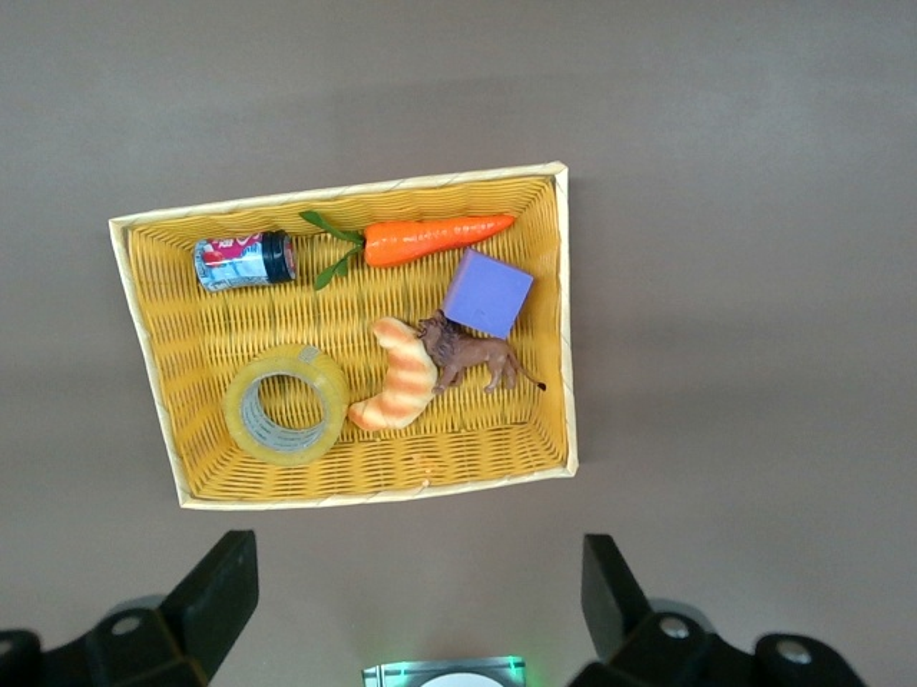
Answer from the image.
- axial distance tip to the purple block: 13.3 inches
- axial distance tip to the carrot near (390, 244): 14.0 inches
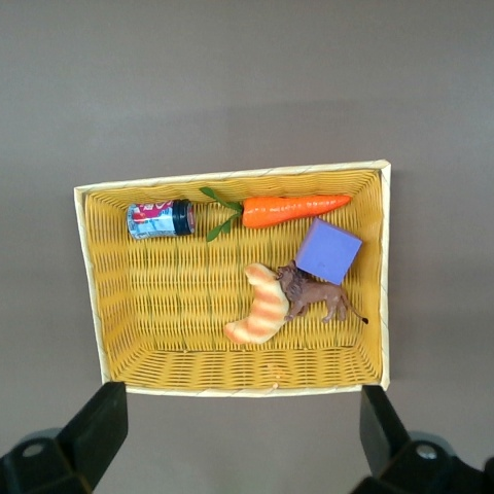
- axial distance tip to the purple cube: 12.9 inches
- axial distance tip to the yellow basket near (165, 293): 16.2 inches
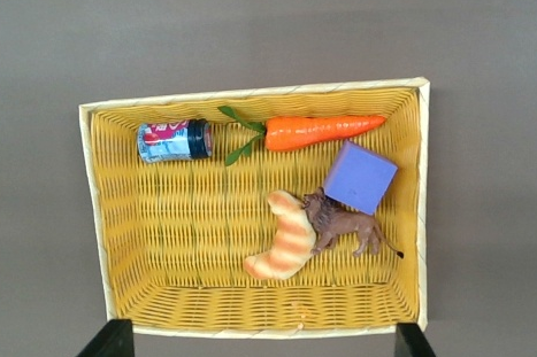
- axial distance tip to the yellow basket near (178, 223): 16.3 inches
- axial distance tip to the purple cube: 13.1 inches
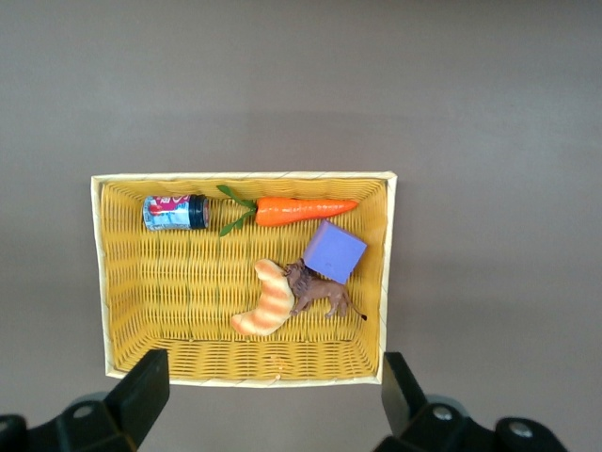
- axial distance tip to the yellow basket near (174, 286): 14.8 inches
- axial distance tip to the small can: 12.8 inches
